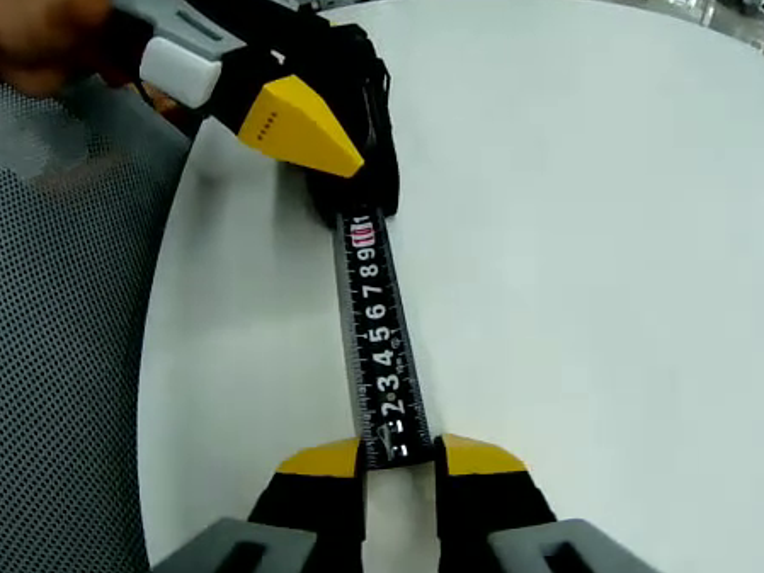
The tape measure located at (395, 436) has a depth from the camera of 11 centimetres.
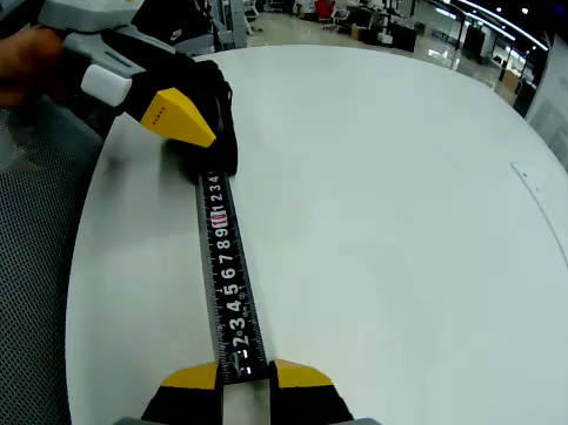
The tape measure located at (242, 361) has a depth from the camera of 11 centimetres.
